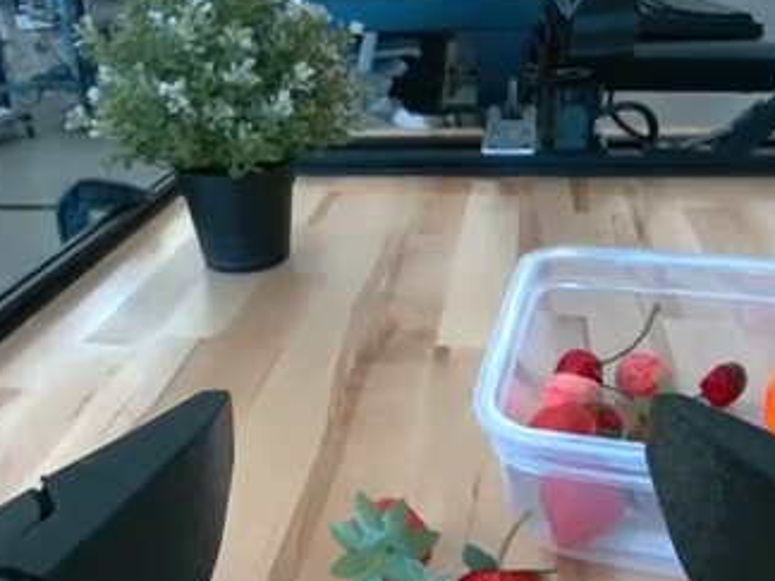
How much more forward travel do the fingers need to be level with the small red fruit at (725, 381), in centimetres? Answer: ~23.2 cm.
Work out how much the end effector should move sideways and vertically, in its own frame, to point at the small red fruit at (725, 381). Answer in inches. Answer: 6.1 in right and 4.3 in down.
